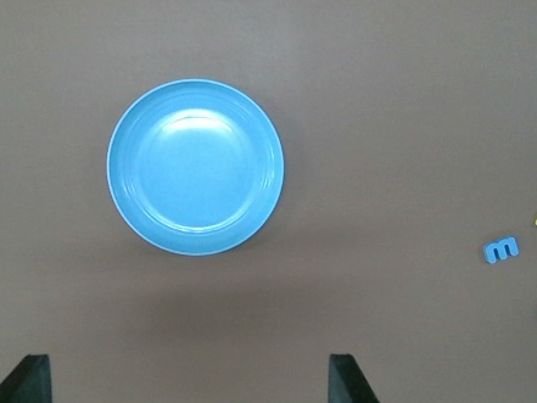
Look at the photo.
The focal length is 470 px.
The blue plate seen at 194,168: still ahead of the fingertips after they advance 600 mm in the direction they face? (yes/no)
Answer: No
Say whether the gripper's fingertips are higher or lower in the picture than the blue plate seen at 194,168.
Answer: Lower
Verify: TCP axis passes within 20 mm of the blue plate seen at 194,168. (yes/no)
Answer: No
